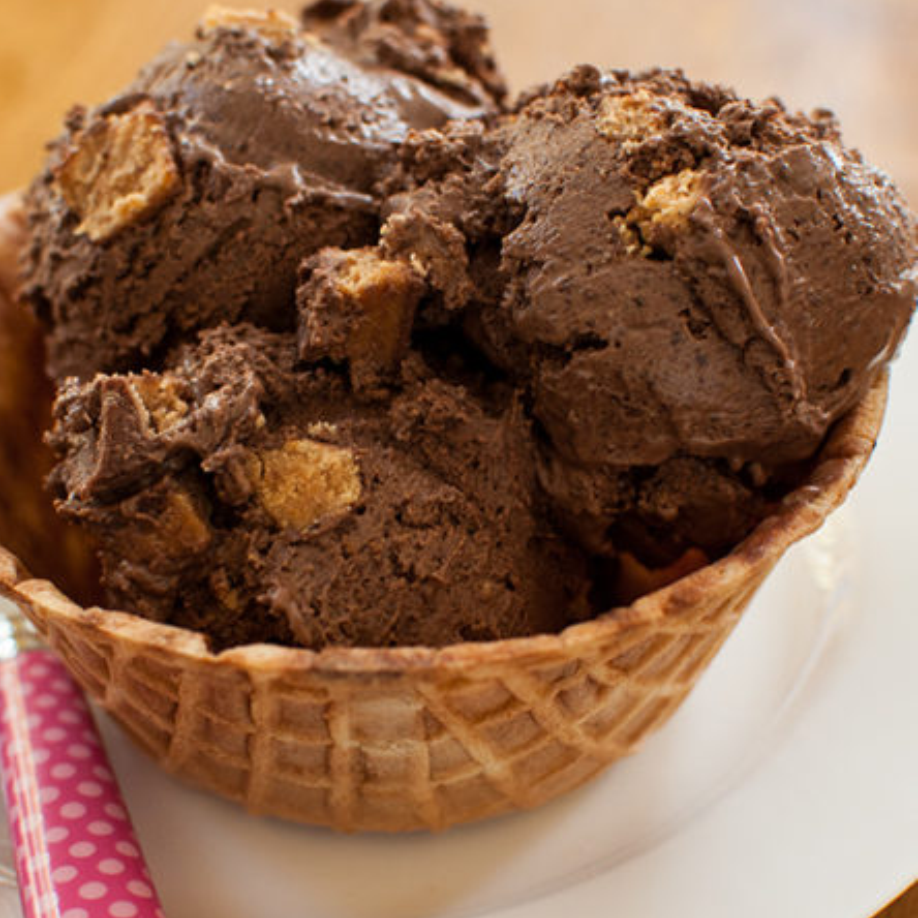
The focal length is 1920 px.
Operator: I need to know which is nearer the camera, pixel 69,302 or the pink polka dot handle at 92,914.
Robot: the pink polka dot handle at 92,914
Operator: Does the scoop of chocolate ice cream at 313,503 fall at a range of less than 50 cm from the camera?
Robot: yep
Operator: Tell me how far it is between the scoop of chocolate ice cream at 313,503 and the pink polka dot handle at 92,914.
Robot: about 5.3 cm
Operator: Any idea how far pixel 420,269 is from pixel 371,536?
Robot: about 3.2 cm
